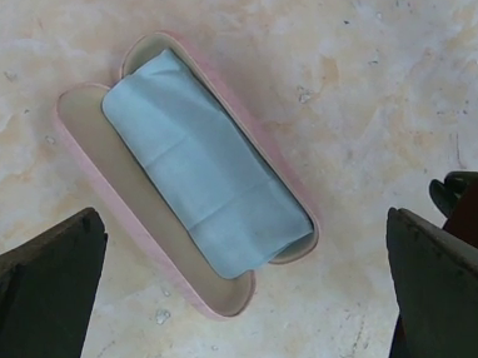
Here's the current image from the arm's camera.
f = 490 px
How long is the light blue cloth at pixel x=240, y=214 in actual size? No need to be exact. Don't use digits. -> One hundred thirty-nine millimetres.
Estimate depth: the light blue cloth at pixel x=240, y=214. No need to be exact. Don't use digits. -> Three hundred three millimetres.
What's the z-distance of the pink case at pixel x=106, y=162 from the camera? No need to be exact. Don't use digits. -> Two hundred seventy-one millimetres.
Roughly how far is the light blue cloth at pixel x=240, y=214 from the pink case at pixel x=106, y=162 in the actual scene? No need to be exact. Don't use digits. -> Eighty-seven millimetres.
